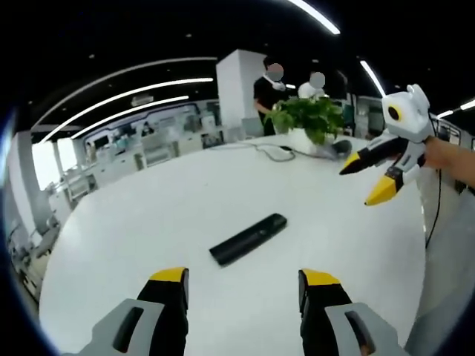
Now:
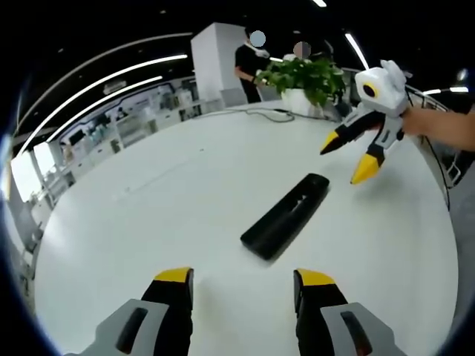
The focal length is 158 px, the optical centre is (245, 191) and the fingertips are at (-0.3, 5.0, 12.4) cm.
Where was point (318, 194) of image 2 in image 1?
[274, 231]
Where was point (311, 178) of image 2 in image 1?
[275, 217]
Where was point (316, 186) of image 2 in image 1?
[275, 226]
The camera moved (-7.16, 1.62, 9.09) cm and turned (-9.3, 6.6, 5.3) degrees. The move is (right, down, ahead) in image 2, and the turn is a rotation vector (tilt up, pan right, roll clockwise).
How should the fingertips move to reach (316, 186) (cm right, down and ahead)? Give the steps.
In image 1: (275, 226)
Lens distortion: too large to triangulate
Depth by eye ≈ 19.9 cm
Right of the camera ≈ 9.6 cm
Down from the camera ≈ -0.7 cm
Offset = (right, down, depth) − fingertips = (9.6, -0.7, 19.9) − (-0.3, 5.0, 12.4) = (9.9, -5.7, 7.5) cm
Between the fingers? no
